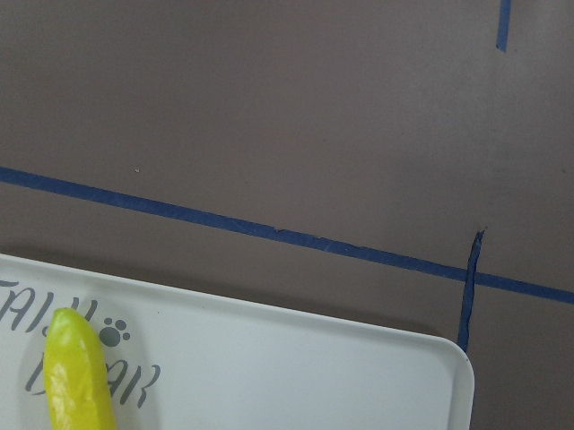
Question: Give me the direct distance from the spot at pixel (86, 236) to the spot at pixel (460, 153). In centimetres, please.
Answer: 30.0 centimetres.

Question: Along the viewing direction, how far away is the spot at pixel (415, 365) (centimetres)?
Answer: 32.2 centimetres.

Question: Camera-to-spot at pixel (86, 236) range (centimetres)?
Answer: 28.9 centimetres.

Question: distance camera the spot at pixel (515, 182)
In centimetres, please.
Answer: 35.9 centimetres.

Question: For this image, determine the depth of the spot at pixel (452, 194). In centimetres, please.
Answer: 34.6 centimetres.

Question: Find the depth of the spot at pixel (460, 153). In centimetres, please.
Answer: 35.2 centimetres.

